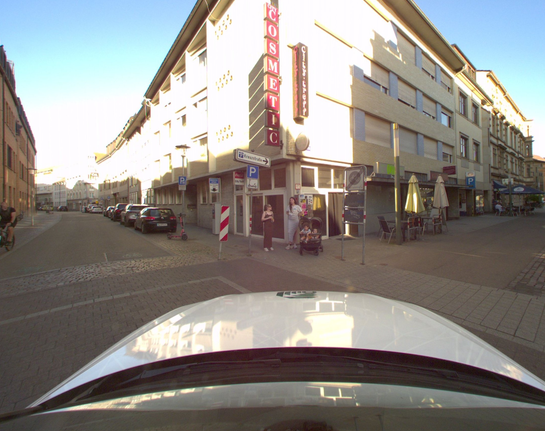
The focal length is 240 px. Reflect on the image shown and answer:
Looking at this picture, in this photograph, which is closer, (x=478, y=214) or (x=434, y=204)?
(x=434, y=204)

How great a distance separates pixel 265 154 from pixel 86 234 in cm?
1098

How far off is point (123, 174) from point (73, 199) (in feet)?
180

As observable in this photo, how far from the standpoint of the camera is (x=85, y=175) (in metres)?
73.4

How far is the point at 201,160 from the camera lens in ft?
50.4

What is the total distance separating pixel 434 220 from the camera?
10.4m

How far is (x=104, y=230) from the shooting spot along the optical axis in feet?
52.8

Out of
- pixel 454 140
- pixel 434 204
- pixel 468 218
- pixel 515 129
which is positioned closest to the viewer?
pixel 434 204

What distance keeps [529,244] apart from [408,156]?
7041mm

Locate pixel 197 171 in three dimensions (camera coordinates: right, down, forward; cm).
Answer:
(-465, -276, 1579)

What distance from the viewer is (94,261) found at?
23.5 ft

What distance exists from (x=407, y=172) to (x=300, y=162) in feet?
27.2

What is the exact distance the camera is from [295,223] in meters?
8.46

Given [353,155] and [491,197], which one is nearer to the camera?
[353,155]

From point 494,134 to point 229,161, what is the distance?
31.8 metres

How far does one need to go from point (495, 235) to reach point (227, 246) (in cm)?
1155

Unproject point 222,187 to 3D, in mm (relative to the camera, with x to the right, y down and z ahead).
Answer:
(-2672, -1537, 13592)

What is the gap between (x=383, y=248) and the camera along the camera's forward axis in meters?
8.13

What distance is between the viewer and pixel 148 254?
26.7 ft

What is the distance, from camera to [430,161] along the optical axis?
15.3 metres

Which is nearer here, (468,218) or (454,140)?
(454,140)

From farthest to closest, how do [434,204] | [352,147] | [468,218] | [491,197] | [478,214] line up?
[491,197] > [478,214] > [468,218] > [434,204] > [352,147]

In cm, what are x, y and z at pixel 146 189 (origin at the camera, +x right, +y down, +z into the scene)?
(-1409, -297, 2896)
